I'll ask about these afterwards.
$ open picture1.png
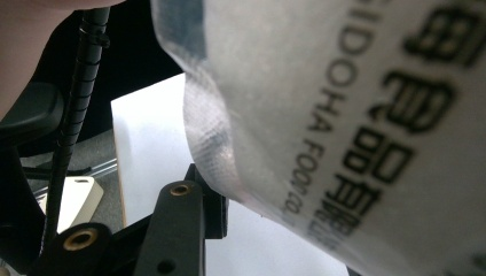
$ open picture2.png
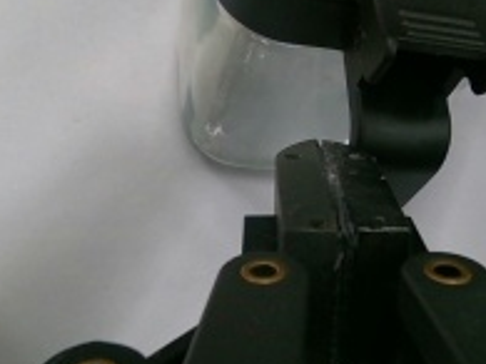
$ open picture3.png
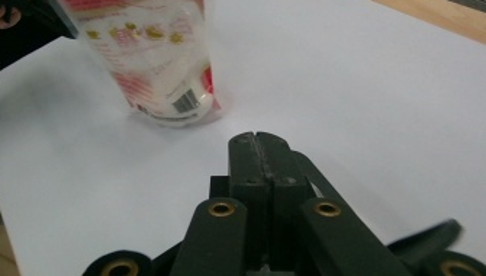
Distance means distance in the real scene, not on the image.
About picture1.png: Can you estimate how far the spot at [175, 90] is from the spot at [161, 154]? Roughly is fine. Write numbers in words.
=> Five inches.
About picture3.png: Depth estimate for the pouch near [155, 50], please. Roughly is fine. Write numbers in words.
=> Ten inches.
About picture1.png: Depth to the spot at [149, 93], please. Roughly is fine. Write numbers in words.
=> Fourteen inches.
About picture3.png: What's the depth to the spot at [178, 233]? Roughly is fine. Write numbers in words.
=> Eleven inches.
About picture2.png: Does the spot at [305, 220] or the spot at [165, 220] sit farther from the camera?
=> The spot at [165, 220].
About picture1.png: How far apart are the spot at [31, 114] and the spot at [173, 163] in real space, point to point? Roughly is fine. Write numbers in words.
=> Five inches.
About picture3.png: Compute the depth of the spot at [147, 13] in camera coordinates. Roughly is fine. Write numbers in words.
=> Nine inches.
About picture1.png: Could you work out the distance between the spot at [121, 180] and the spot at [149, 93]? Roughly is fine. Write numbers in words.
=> Six inches.
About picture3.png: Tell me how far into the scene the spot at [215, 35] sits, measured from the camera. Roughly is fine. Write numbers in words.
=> Seventeen inches.
